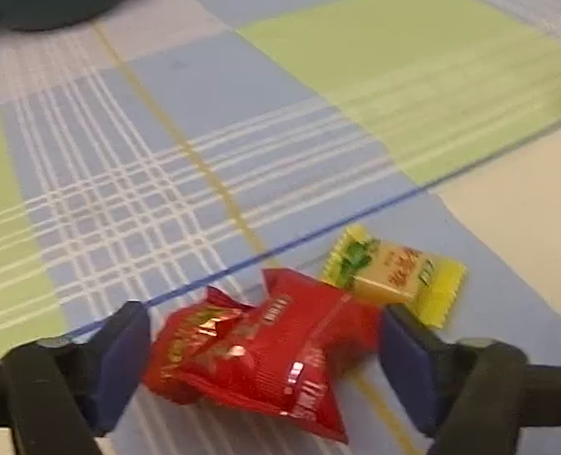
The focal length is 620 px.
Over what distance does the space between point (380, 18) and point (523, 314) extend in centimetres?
22.5

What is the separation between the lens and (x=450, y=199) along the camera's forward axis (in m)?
0.243

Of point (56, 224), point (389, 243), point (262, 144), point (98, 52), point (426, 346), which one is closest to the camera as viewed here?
point (426, 346)

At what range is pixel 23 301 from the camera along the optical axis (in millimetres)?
216

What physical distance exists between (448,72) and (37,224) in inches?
8.47

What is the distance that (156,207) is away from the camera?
0.250 meters

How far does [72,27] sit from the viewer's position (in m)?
0.385

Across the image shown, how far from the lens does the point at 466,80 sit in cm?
30.3

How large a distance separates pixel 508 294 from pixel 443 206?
0.162 ft

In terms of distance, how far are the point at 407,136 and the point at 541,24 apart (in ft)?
0.497

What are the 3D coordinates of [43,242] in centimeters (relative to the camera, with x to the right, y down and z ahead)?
(-9.5, 0.7, 23.8)

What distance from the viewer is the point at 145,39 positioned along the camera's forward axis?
363 mm

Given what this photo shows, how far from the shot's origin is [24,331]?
20.7 cm

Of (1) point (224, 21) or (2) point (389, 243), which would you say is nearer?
(2) point (389, 243)

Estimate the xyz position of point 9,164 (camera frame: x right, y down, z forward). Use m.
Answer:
(-0.130, -0.028, 0.277)

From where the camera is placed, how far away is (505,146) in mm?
263

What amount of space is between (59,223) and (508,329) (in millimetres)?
178

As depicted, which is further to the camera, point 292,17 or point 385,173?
point 292,17

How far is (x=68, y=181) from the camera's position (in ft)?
0.867

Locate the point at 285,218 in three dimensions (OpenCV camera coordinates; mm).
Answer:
(2, -4, 241)

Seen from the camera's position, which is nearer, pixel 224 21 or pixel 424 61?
pixel 424 61

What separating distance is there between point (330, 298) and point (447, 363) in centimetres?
8.2

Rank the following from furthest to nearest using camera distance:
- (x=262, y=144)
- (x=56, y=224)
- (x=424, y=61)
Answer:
1. (x=424, y=61)
2. (x=262, y=144)
3. (x=56, y=224)
